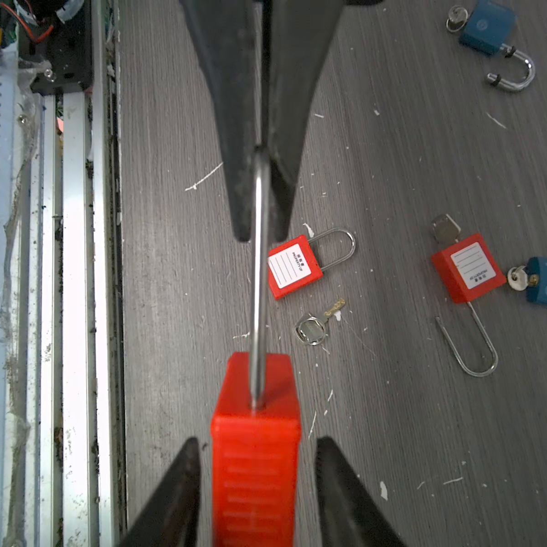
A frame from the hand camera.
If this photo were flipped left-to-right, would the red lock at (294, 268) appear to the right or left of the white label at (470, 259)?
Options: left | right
right
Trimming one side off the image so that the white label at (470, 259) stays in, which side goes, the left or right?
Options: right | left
left
